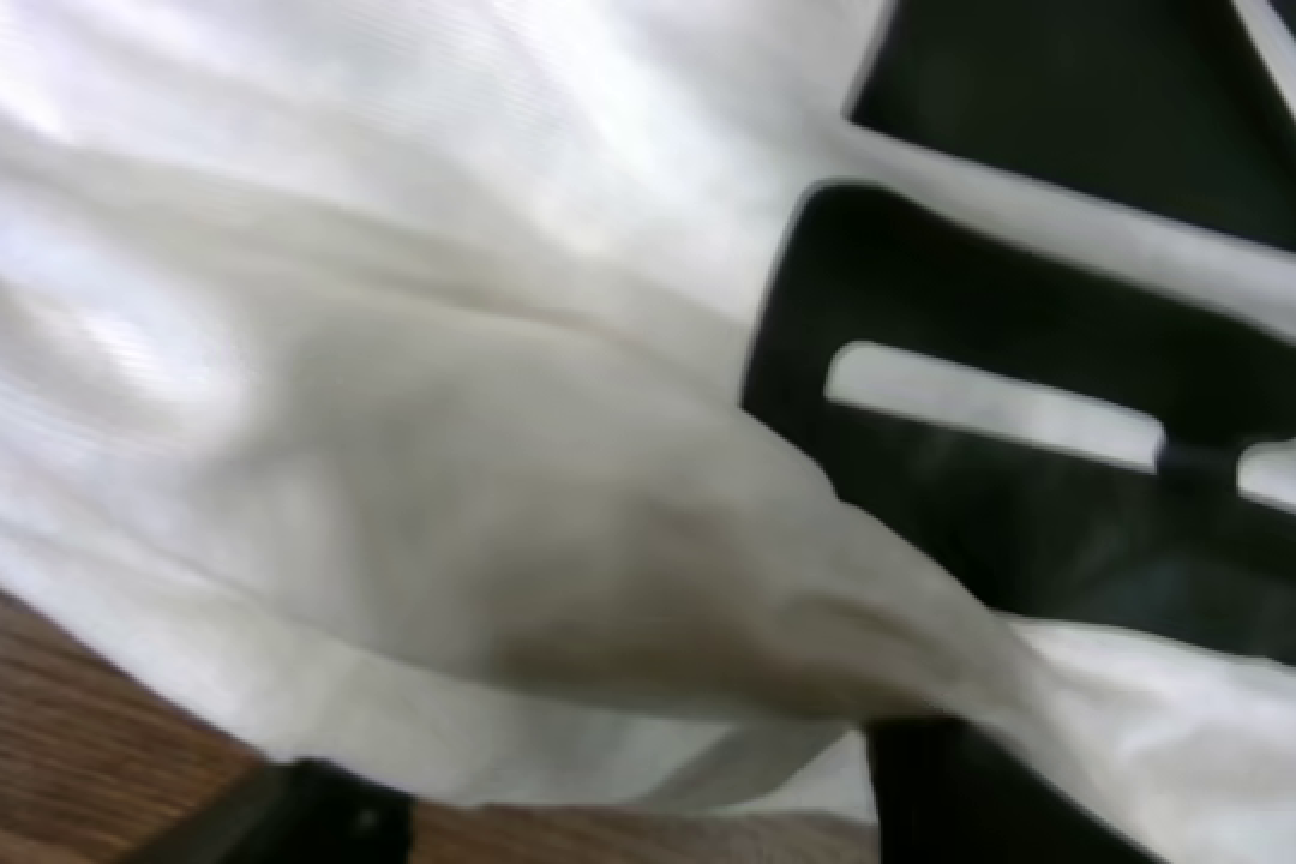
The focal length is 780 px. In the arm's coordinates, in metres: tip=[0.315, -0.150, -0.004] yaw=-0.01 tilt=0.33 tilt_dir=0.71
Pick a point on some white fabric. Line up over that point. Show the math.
White fabric: at (330, 253)
Going straight down, the gripper lands at: (619, 658)
Offset right in the image ≈ -0.035 m
Offset up in the image ≈ 0.054 m
Image right, in the arm's axes = (cos(yaw), sin(yaw)) = (cos(-0.01), sin(-0.01)) = (1.000, -0.010)
Image up, in the arm's axes = (-sin(yaw), cos(yaw)) = (0.010, 1.000)
Move = offset right * image right + offset up * image up = -0.035 * (1.000, -0.010) + 0.054 * (0.010, 1.000) = (-0.034, 0.054) m
Goal = tip + move = (0.315, -0.150) + (-0.034, 0.054) = (0.281, -0.096) m
Distance to move = sqrt((-0.034)^2 + 0.054^2) = 0.064 m
Lined up before the move (within 0.02 m)? 0.064 >= 0.02, so no
